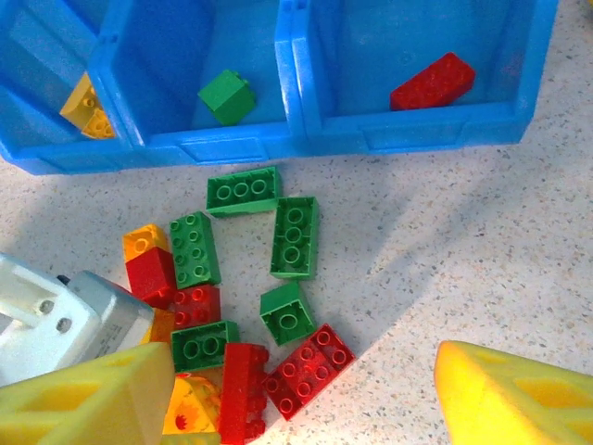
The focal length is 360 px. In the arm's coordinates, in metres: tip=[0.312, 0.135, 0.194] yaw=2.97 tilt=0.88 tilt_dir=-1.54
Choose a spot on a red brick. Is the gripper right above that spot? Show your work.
Red brick: pixel (433, 82)
Spot straight below the gripper: (363, 372)
Offset right in the image: about 0.076 m
Offset up in the image: about 0.221 m
Image right, in the arm's axes = (cos(yaw), sin(yaw)) = (cos(2.97), sin(2.97)) = (-0.985, 0.171)
Image up, in the arm's axes = (-sin(yaw), cos(yaw)) = (-0.171, -0.985)
Move = offset right * image right + offset up * image up = 0.076 * (-0.985, 0.171) + 0.221 * (-0.171, -0.985) = (-0.113, -0.205) m
Goal = tip + move = (0.312, 0.135) + (-0.113, -0.205) = (0.199, -0.070) m
Distance to move = sqrt((-0.113)^2 + (-0.205)^2) = 0.234 m
Lined up (within 0.02 m)? 0.234 >= 0.02, so no
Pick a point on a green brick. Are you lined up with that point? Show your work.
Green brick: pixel (227, 95)
Spot straight below the gripper: (363, 372)
Offset right in the image: about -0.104 m
Offset up in the image: about 0.239 m
Image right, in the arm's axes = (cos(yaw), sin(yaw)) = (cos(2.97), sin(2.97)) = (-0.985, 0.171)
Image up, in the arm's axes = (-sin(yaw), cos(yaw)) = (-0.171, -0.985)
Move = offset right * image right + offset up * image up = -0.104 * (-0.985, 0.171) + 0.239 * (-0.171, -0.985) = (0.062, -0.253) m
Goal = tip + move = (0.312, 0.135) + (0.062, -0.253) = (0.374, -0.118) m
Distance to move = sqrt(0.062^2 + (-0.253)^2) = 0.260 m
Lined up (within 0.02 m)? 0.260 >= 0.02, so no
